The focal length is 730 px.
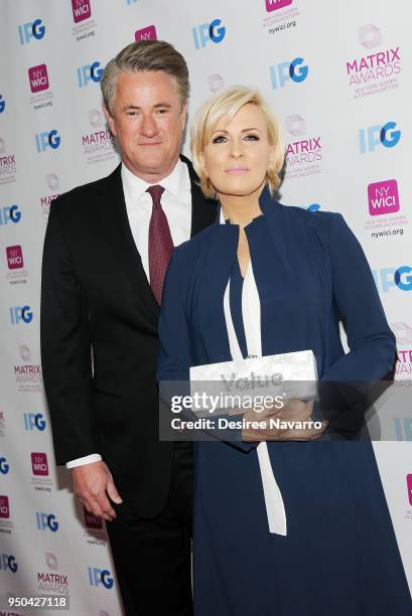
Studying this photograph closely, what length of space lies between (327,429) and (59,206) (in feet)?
3.76

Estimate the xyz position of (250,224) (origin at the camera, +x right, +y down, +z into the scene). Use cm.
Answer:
(11, -21, 183)

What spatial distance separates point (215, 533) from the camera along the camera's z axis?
182cm

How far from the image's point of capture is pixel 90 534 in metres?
3.23

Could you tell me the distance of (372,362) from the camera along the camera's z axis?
1.64 m

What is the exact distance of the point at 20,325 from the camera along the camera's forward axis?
3.39 meters

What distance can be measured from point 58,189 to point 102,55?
588 mm

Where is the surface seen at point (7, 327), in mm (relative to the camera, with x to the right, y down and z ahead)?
(-938, 93, 3436)

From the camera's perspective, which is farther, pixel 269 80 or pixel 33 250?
pixel 33 250

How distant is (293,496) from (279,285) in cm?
50

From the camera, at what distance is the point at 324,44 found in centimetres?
240

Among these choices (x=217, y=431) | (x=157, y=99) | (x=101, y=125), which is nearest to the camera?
(x=217, y=431)

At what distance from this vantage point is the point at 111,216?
2.24m

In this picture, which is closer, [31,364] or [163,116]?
[163,116]

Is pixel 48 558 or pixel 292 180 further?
pixel 48 558

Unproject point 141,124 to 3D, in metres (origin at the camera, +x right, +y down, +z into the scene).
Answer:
(-0.19, -0.54, 2.15)

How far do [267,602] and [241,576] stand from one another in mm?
86

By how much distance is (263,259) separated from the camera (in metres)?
1.78

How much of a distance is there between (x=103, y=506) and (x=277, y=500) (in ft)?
2.30

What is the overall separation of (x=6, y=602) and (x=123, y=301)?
86.9 inches

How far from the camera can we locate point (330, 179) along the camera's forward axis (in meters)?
2.42

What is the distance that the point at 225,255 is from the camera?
1.83 metres

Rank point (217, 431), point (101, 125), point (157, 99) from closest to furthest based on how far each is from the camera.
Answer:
1. point (217, 431)
2. point (157, 99)
3. point (101, 125)
